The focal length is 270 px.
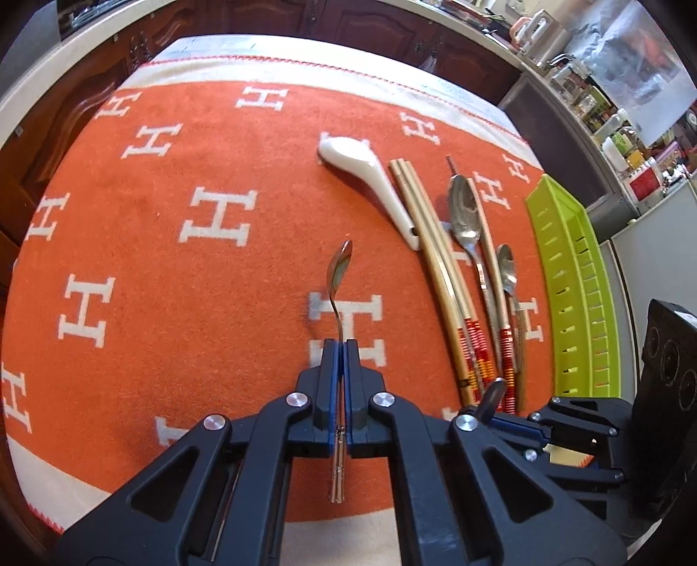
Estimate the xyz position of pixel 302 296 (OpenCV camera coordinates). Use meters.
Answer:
(-0.023, 0.013, 0.158)

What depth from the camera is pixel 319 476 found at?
0.119 meters

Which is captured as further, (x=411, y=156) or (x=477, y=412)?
(x=411, y=156)

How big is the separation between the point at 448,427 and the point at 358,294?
0.109 metres

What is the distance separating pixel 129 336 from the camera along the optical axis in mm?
118

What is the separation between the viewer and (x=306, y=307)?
156mm

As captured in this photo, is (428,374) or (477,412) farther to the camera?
(428,374)

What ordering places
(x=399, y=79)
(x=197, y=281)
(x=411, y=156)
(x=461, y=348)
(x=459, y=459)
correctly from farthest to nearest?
(x=399, y=79) > (x=411, y=156) > (x=461, y=348) > (x=197, y=281) > (x=459, y=459)

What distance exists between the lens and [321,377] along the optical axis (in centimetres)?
9.1

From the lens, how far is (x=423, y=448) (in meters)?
0.058

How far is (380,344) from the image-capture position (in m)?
0.160

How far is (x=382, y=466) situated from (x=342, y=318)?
9.8cm

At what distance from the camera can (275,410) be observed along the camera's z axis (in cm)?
7.3

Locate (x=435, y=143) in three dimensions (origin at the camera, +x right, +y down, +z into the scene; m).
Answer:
(0.107, -0.148, 0.264)

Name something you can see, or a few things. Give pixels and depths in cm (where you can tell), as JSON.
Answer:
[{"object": "orange cloth", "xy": [174, 270], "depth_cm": 14.1}, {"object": "white ceramic spoon", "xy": [370, 173], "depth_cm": 19.2}, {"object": "lime-green slotted tray", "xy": [574, 296]}, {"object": "small steel teaspoon", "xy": [339, 278]}]

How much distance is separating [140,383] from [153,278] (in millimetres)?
64

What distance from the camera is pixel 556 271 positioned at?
0.725 ft

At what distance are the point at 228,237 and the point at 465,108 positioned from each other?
1.374 ft
